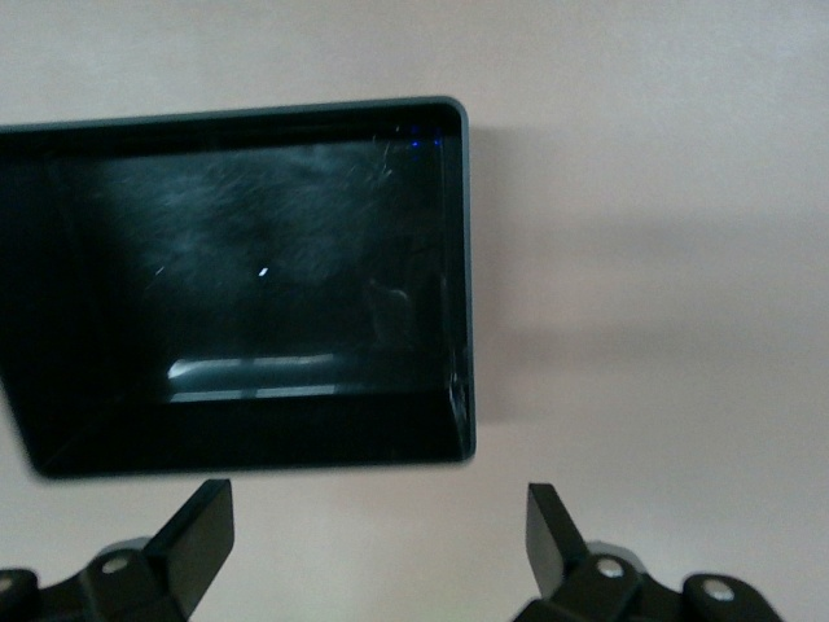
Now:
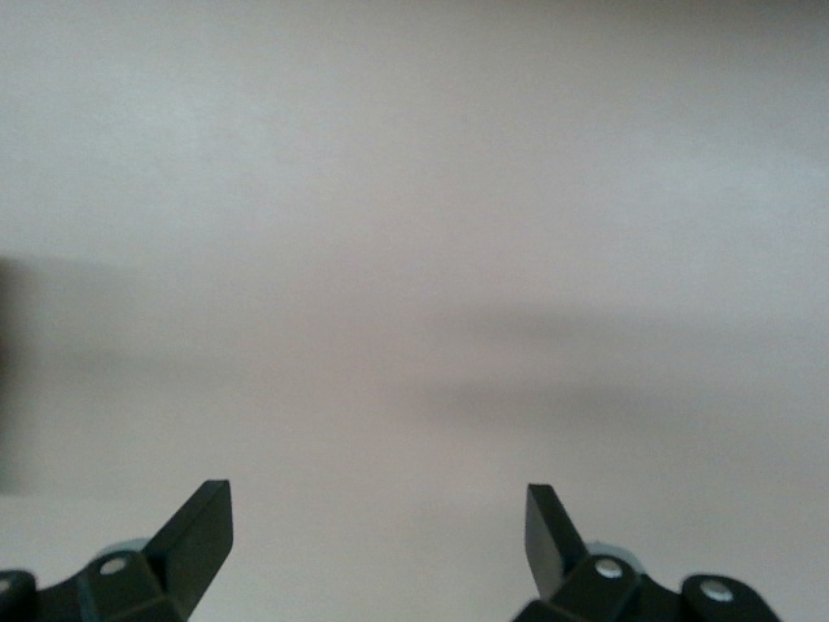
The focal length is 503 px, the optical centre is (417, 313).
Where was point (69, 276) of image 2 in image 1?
out of view
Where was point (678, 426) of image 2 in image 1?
[547, 329]
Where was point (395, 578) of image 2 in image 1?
[248, 525]
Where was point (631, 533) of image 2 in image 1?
[508, 458]
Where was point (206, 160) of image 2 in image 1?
out of view
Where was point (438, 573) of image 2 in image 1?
[293, 516]
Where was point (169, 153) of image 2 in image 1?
out of view
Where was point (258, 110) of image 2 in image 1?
out of view
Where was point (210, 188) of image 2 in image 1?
out of view
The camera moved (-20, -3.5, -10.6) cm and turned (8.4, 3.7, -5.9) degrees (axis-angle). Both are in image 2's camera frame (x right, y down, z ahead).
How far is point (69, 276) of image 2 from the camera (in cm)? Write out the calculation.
Match in image 1: out of view, so can't triangulate
Depth ≈ 48.2 cm
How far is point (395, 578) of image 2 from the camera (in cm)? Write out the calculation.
Match in image 1: (248, 525)
Lens distortion: small
Without the rotation = (248, 525) rotated by (-8.4, -3.7, 5.9) degrees = (169, 603)
Disparity in x = 169 - 395 = -226 px
Pixels from centre = 169 - 417 = -248 px
Depth = (focal length × move right - pixels from centre × move ahead) / disparity = (503 × (-20) - (-248) × (-10.6)) / (-226) = (-10060 - 2628.8) / (-226) = -12688.8 / (-226) = 56.1 cm
